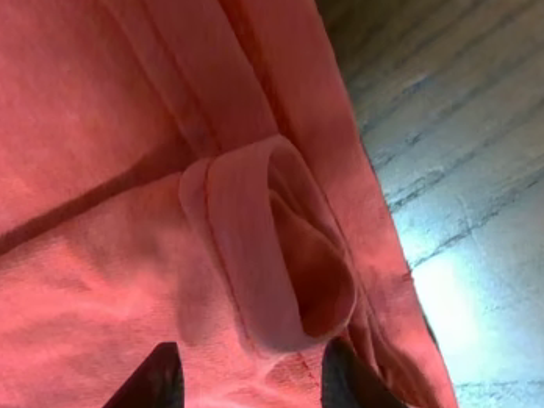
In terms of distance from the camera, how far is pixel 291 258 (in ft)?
0.333

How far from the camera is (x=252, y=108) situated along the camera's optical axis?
0.097m

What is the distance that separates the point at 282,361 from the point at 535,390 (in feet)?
0.210

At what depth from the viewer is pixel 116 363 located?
130 mm

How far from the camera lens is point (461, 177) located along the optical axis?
10.4cm

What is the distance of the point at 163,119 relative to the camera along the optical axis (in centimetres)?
10.0

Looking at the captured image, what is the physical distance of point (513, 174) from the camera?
10.3 cm

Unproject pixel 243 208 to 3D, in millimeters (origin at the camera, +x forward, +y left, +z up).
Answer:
(95, 6, -1)

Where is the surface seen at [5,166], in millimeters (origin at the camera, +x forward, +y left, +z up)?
(108, 58, 8)

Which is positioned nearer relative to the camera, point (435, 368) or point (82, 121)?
point (82, 121)

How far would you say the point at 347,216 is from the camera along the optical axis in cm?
10.7

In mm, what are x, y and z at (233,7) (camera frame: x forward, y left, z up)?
(90, 7, 35)

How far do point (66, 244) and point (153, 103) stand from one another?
0.039 m

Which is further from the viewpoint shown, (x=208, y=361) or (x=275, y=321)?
(x=208, y=361)

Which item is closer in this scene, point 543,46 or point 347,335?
point 543,46

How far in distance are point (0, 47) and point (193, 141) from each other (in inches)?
1.64

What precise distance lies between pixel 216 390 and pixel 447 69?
0.293 feet

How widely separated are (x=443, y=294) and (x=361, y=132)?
0.044m

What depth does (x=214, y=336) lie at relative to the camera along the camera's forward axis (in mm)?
118

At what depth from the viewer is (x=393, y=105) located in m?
0.098

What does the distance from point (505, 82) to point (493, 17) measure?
12 mm
